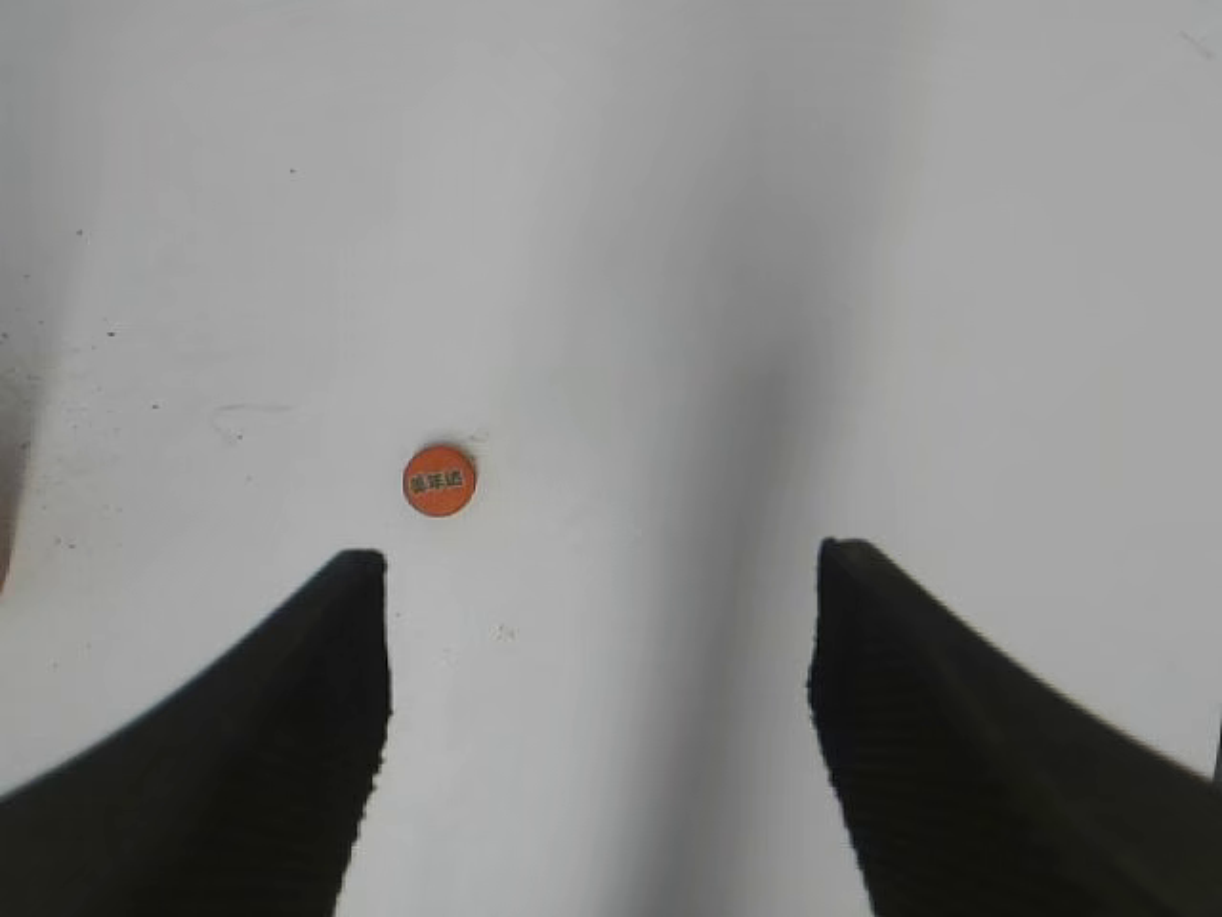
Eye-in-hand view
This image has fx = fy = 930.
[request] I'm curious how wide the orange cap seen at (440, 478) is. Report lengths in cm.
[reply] Around 3.0 centimeters, I'd say.
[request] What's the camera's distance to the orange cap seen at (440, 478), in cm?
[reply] I'd say 38.5 centimeters.
